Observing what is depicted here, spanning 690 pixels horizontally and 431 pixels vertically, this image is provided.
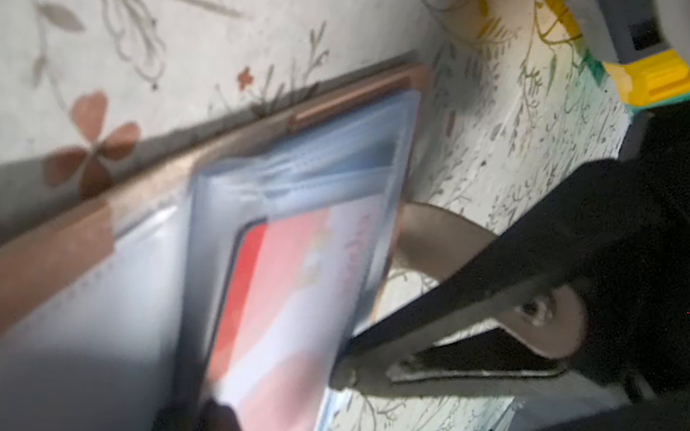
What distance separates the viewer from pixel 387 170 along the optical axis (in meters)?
0.136

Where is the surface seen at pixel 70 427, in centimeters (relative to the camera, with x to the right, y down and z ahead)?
(-3.9, 2.9, 7.7)

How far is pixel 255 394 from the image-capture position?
0.376 ft

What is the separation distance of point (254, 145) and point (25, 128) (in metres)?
0.043

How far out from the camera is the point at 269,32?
8.9 centimetres

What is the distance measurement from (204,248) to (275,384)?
4.5 centimetres

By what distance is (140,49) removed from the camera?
66mm

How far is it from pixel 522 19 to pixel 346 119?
12.7 centimetres

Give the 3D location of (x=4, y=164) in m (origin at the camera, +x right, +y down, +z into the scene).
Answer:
(-0.038, -0.005, 0.056)

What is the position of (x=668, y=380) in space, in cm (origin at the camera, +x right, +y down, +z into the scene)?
(7.1, 3.4, 16.2)

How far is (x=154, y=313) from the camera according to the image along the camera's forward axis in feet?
0.275

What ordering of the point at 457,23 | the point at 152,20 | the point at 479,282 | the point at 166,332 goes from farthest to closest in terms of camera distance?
the point at 457,23 > the point at 479,282 > the point at 166,332 > the point at 152,20

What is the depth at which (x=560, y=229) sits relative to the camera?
143 mm

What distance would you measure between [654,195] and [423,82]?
53mm

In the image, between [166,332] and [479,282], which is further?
[479,282]

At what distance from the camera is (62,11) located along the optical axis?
0.054m

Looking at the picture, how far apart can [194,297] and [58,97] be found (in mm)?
41

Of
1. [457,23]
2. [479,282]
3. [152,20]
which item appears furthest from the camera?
[457,23]

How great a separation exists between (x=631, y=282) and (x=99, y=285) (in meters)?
0.123

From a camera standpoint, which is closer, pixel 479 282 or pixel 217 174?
pixel 217 174

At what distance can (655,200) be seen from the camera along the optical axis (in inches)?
5.68

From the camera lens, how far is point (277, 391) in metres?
0.123

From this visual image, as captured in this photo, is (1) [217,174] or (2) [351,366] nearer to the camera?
(1) [217,174]
